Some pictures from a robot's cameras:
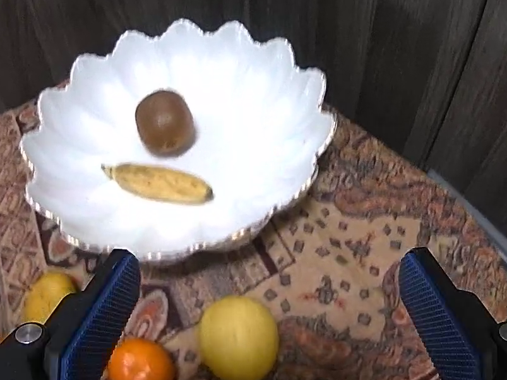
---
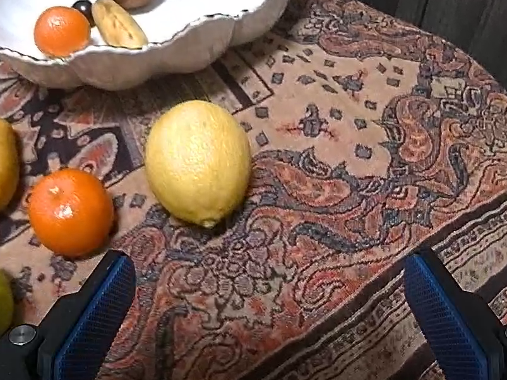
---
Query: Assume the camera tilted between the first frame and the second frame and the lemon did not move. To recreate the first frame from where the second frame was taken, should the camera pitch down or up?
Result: up
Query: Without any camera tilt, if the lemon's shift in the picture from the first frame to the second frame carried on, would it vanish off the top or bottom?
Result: top
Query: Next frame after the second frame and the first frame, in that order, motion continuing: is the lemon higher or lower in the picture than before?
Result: lower
